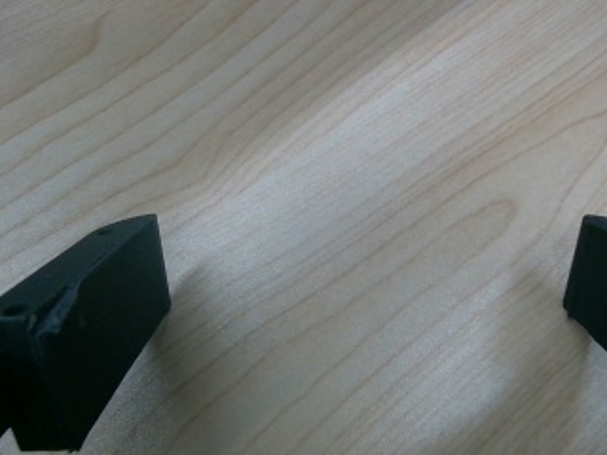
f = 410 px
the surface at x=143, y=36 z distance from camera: 18.7 cm.
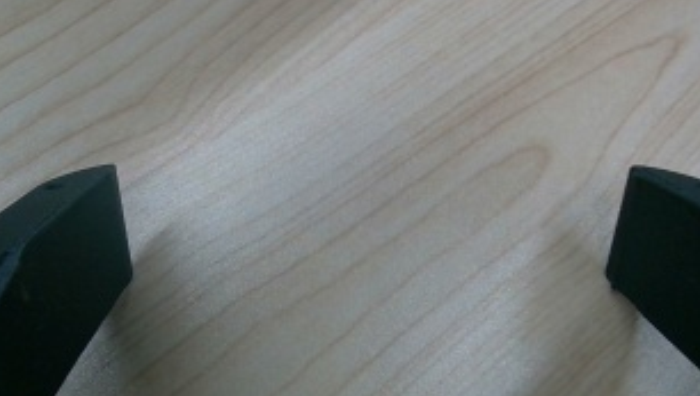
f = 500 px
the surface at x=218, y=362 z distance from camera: 12.7 cm.
